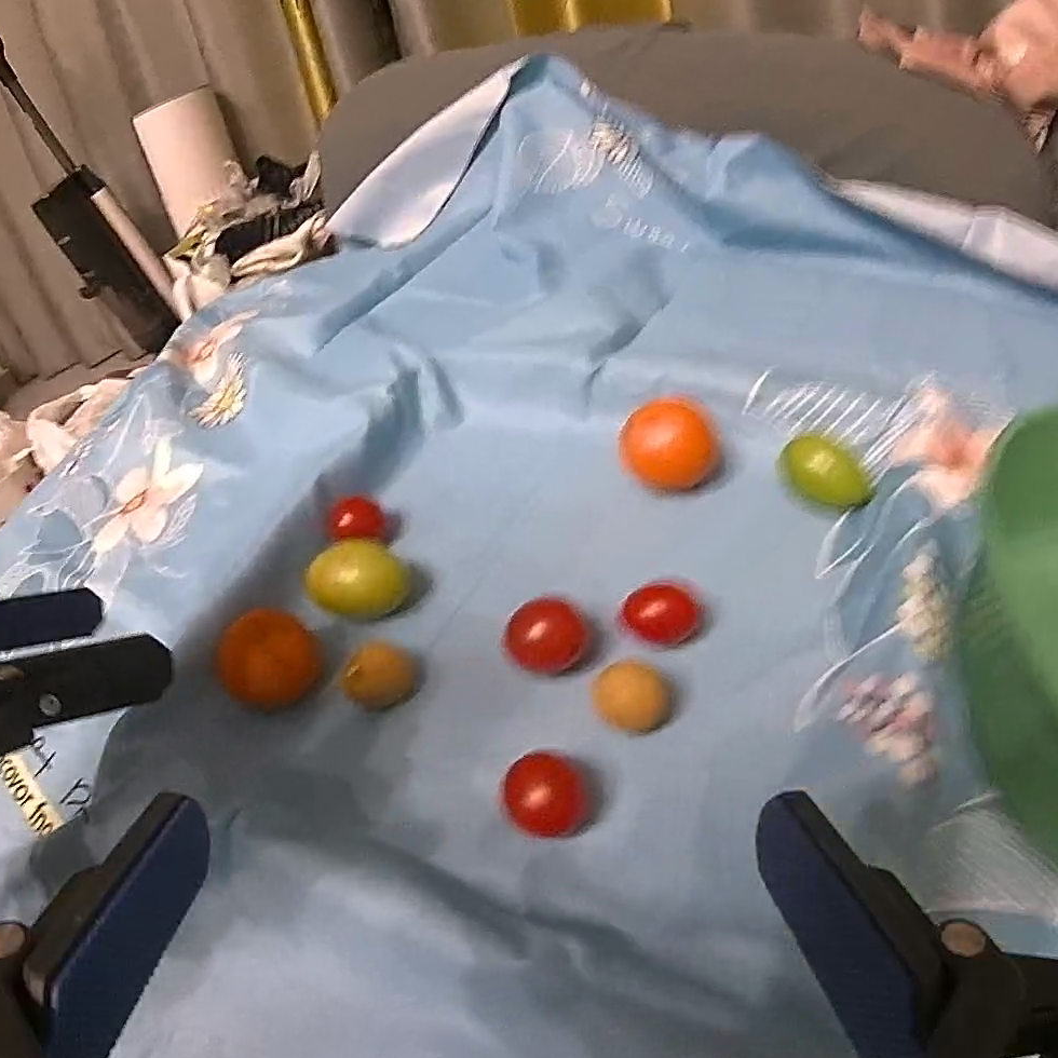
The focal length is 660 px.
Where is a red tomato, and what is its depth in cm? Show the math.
Location: (540, 789)
Endpoints: (544, 753), (544, 838)
Size in the image = 838 - 753 = 85 px
Actual size ≈ 2.8 cm
Depth = focal length · actual size / size in the image = 660 · 2.8 / 85 = 21.7 cm
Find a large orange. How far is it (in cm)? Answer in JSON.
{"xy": [263, 658], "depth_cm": 25.1}
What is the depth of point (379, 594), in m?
0.278
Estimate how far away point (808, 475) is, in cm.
27.1
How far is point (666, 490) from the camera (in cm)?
30.1
